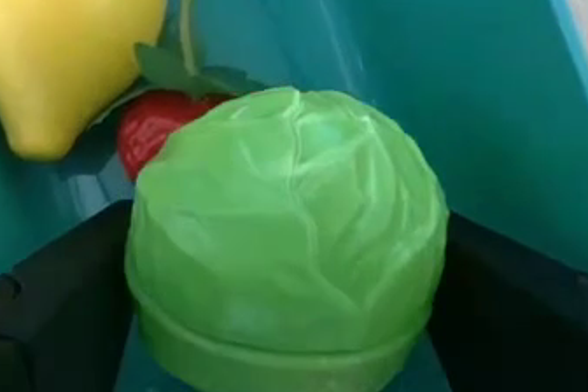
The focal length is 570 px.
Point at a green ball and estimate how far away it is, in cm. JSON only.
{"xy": [286, 251], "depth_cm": 7.1}
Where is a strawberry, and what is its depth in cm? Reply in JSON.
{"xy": [158, 114], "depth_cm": 10.9}
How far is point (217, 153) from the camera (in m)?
0.078
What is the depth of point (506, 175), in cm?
9.9
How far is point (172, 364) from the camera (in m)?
0.079
